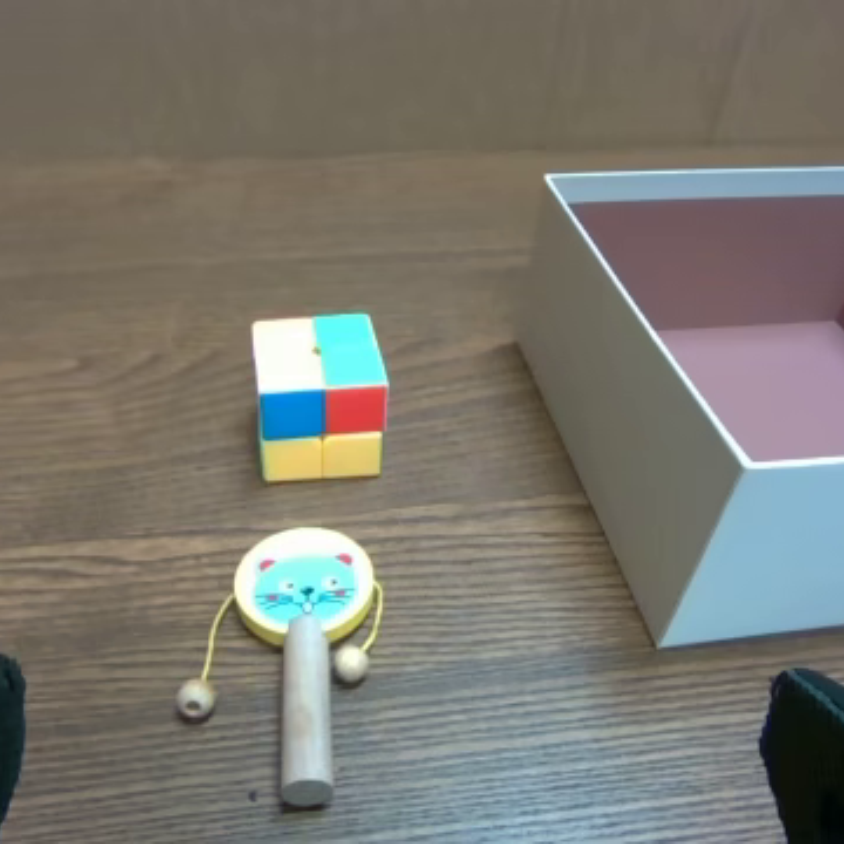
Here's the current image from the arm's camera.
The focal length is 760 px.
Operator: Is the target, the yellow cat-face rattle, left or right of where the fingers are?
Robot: Left
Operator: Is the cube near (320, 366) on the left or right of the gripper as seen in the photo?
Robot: Left
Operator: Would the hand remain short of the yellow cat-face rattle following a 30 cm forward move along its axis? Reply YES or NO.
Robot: NO
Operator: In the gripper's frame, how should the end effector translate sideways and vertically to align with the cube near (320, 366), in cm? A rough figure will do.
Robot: Left 3 cm / down 4 cm
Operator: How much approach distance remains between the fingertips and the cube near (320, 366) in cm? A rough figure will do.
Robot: 21 cm
